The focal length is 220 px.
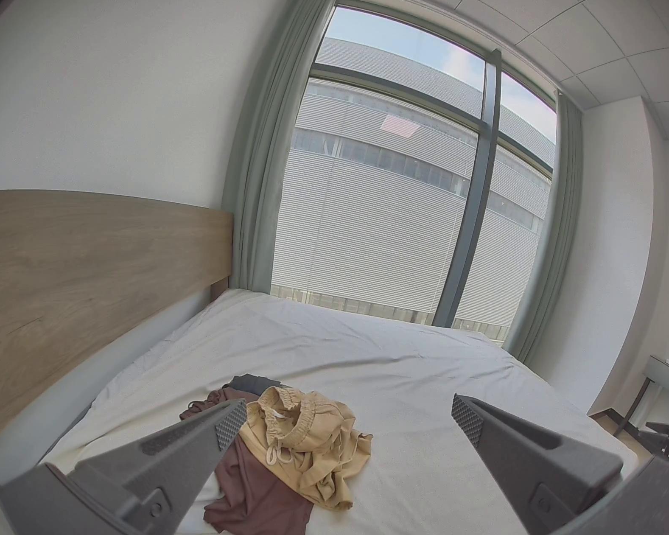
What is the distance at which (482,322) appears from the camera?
158.5cm

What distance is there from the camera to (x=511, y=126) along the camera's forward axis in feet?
4.564

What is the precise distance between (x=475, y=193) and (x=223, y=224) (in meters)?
1.735

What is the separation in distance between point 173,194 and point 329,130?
1086 millimetres

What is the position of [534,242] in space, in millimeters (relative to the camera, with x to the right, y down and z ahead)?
(1764, -272, 1520)

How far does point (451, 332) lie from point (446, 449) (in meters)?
1.131

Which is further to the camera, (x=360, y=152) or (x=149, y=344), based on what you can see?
(x=360, y=152)

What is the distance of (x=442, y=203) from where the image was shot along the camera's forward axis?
1.533 m

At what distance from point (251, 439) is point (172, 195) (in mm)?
900

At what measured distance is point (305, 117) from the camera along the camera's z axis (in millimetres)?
1377

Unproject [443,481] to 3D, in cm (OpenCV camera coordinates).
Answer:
(26.0, 50.3, 34.1)

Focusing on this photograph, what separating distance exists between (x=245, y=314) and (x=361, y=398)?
0.697 metres

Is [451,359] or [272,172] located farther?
[272,172]

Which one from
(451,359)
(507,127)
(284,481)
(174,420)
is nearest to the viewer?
(284,481)

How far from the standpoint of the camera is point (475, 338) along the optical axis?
4.533ft

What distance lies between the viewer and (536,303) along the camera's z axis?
1437 mm

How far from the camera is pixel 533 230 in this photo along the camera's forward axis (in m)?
1.506

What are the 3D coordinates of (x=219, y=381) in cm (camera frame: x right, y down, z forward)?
(-34.0, 32.3, 54.9)

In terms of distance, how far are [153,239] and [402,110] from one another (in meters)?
1.707

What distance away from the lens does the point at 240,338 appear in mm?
813

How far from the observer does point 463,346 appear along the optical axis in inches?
47.50

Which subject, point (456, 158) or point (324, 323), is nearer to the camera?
point (324, 323)

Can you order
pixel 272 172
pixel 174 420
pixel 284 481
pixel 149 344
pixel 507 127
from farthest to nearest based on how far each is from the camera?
1. pixel 507 127
2. pixel 272 172
3. pixel 149 344
4. pixel 174 420
5. pixel 284 481
